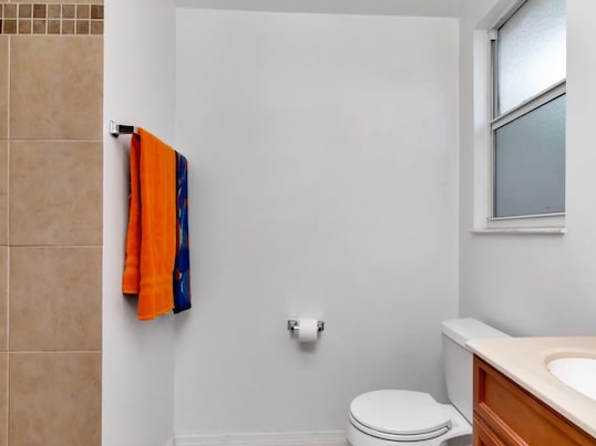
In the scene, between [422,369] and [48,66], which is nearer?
[48,66]

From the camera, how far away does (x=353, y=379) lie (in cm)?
201

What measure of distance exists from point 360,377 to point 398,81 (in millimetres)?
1660

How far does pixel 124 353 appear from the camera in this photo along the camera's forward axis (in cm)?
144

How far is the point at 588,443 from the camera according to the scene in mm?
566

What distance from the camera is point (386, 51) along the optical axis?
2.07 meters

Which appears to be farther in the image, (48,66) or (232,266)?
(232,266)

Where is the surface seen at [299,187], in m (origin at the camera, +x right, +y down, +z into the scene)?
(0.01, -0.19, 2.04)

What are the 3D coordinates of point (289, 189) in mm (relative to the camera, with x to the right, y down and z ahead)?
(-44, -181, 2035)

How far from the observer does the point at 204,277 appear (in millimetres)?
2017

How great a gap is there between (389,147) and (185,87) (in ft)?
3.80

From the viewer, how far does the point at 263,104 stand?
80.6 inches

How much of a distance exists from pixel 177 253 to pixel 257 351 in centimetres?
70

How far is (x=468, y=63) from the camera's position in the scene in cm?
195

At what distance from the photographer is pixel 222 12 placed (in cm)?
205

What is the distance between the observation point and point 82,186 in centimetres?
131

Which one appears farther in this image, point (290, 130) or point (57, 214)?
point (290, 130)

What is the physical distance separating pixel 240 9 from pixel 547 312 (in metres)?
2.04

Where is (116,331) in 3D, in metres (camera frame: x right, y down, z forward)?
(-0.67, 0.40, 1.39)

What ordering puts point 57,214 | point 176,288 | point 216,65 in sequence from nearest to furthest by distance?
1. point 57,214
2. point 176,288
3. point 216,65

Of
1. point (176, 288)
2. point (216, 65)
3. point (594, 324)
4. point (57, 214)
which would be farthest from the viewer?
point (216, 65)

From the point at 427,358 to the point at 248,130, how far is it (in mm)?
1598

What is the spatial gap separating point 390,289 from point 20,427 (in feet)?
5.52
